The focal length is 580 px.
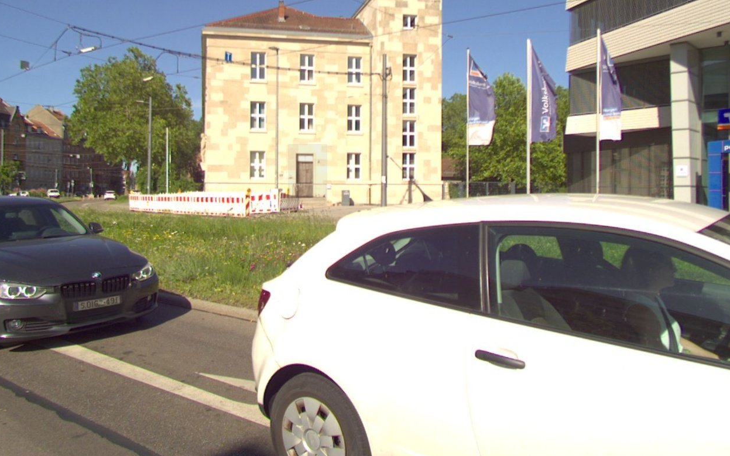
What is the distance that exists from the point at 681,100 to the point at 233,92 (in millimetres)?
27104

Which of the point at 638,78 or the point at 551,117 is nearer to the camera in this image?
the point at 551,117

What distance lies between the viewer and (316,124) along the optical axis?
139 feet

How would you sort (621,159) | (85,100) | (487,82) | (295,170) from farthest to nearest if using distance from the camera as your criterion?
(85,100) → (295,170) → (621,159) → (487,82)

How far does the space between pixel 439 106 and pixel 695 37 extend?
1766 cm

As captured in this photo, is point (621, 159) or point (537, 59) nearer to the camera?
point (537, 59)

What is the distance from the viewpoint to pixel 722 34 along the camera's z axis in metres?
28.1

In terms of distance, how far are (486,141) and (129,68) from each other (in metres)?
50.7

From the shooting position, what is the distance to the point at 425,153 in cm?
4313

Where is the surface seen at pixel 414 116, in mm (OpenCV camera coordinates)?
(3504, -7989, 42994)

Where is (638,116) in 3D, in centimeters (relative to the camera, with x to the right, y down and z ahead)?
(1477, -597, 3318)

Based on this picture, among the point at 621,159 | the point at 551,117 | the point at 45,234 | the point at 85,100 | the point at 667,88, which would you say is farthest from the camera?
the point at 85,100

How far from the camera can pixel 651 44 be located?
3002 cm

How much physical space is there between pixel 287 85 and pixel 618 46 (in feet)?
69.9

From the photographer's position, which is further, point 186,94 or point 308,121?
point 186,94

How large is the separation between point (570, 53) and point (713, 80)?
766 cm

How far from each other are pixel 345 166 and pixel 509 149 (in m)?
29.5

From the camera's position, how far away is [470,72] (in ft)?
81.7

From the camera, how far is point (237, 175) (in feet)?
134

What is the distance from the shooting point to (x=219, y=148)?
4046 centimetres

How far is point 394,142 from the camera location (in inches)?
1673

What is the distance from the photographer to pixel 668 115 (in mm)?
32139

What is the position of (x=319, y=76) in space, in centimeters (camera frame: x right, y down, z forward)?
(-335, -1083, 4213)
